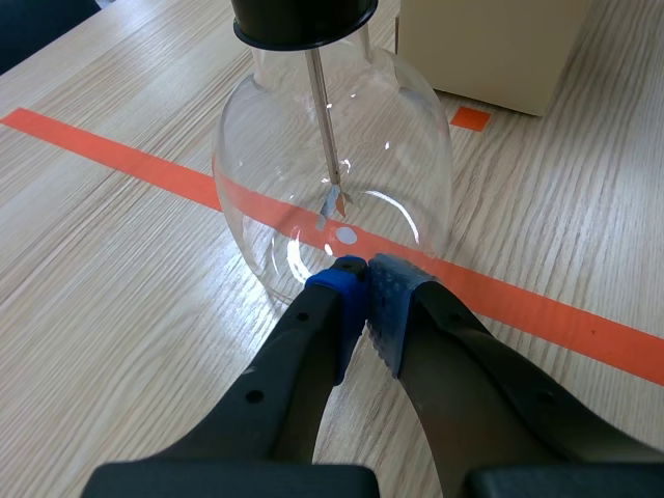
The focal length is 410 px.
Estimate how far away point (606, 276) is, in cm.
18.1
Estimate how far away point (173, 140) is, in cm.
26.9
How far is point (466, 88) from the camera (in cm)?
25.1
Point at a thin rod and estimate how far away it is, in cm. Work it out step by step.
Pixel: (314, 66)
Endpoints: (311, 49), (335, 183)
Apparent span = √((335 − 311)² + (183 − 49)²) = 136 px
Physical span ≈ 4.0 cm
Depth = focal length × physical span / apparent span = 410 × 4.0 / 136 = 12.1 cm
